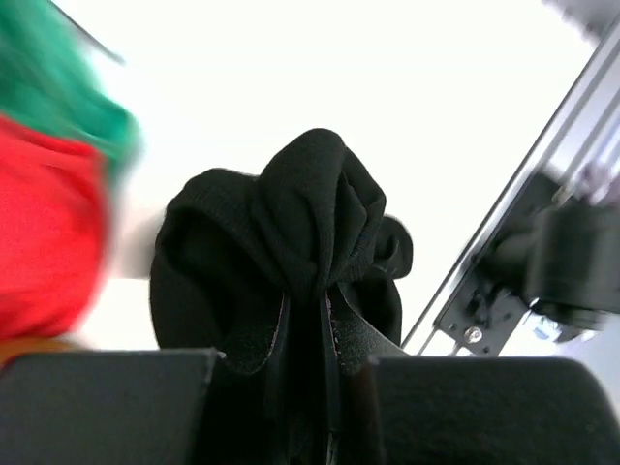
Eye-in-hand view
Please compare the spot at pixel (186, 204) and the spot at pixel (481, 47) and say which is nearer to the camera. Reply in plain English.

I'd say the spot at pixel (186, 204).

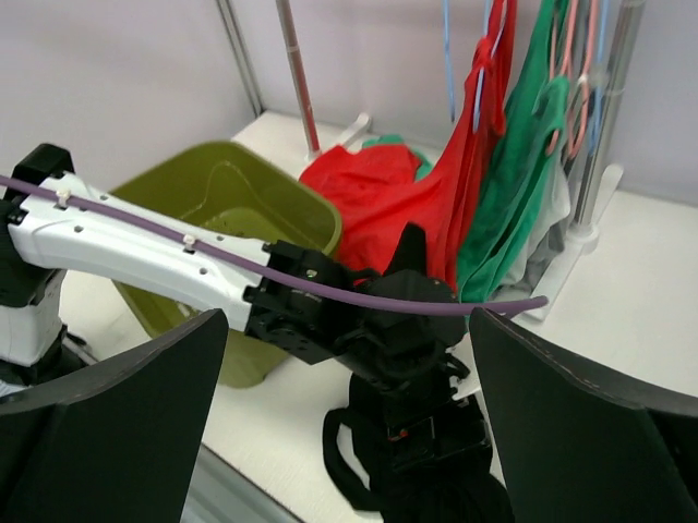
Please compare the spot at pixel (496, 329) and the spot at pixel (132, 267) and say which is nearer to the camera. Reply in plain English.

I'd say the spot at pixel (496, 329).

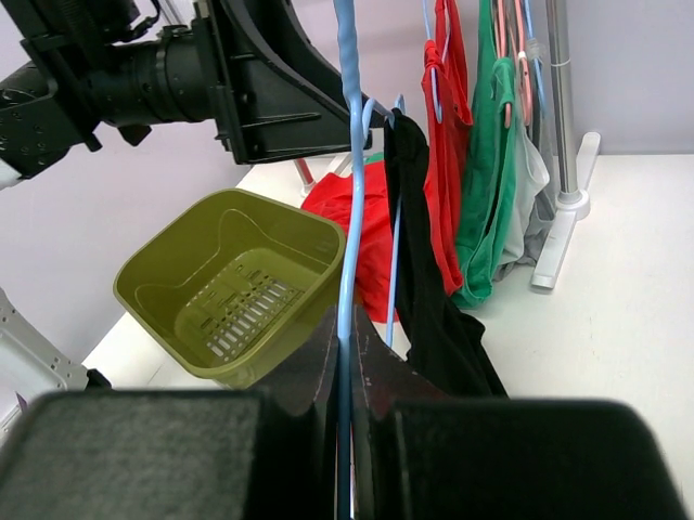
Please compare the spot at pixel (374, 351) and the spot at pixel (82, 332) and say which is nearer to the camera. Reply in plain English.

I'd say the spot at pixel (374, 351).

